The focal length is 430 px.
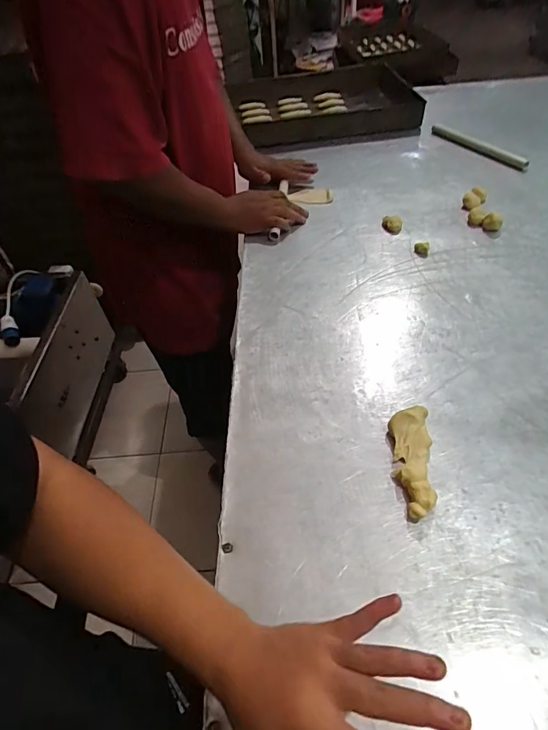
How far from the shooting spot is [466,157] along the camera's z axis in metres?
0.99

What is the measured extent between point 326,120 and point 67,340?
0.96 metres

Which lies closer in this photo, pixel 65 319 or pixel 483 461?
pixel 483 461

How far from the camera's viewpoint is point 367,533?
44.6 centimetres

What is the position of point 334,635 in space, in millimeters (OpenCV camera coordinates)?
(44, 194, 309)

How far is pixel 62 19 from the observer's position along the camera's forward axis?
50.7 centimetres

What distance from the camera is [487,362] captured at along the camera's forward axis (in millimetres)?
580

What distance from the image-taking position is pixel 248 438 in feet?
1.73

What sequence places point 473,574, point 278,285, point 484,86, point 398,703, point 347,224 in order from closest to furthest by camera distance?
1. point 398,703
2. point 473,574
3. point 278,285
4. point 347,224
5. point 484,86

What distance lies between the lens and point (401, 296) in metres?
0.68

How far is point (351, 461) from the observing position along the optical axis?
19.74 inches

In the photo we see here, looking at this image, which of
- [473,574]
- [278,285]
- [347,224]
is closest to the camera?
[473,574]

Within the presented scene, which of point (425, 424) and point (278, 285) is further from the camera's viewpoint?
point (278, 285)

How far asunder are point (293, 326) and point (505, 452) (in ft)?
1.07

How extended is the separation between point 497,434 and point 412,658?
316mm

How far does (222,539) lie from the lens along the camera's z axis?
454mm

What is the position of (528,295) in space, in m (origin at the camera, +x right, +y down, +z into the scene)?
(0.392, -0.108, 0.663)

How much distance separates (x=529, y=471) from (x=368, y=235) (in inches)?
19.51

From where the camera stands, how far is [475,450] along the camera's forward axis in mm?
497

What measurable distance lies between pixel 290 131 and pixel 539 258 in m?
0.65

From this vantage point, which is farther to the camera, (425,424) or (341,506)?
(425,424)

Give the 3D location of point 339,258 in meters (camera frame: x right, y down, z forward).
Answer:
(0.114, -0.186, 0.746)

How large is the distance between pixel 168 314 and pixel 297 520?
53.19 inches
